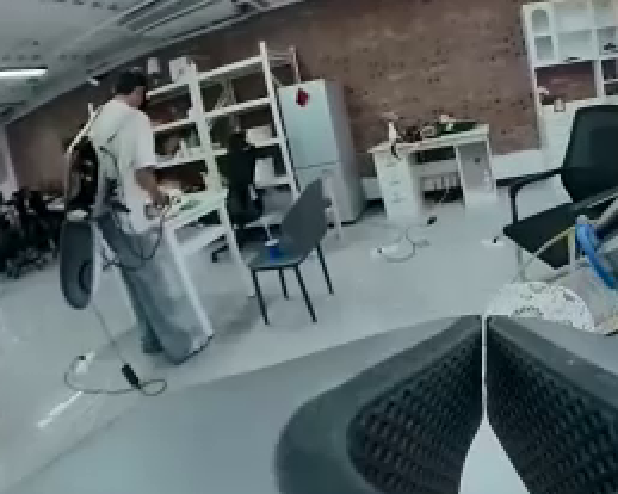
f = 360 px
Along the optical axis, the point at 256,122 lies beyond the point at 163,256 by 302 centimeters.
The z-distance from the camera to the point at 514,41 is 391 centimeters.
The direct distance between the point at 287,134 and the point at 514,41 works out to 355 centimeters.
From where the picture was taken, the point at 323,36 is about 515 centimeters away.
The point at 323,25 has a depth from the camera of 507 centimeters.
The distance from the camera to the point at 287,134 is 514 centimeters.
